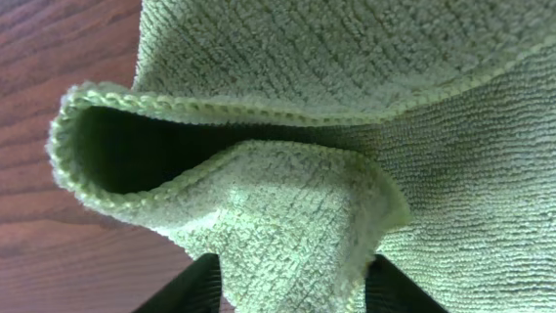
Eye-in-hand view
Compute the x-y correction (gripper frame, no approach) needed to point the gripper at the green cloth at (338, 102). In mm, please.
Right 15 millimeters, then up 46 millimeters.
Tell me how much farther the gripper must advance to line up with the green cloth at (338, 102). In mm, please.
Roughly 19 millimeters.
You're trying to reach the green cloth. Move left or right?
Right.
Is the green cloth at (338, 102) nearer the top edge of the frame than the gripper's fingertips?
Yes.
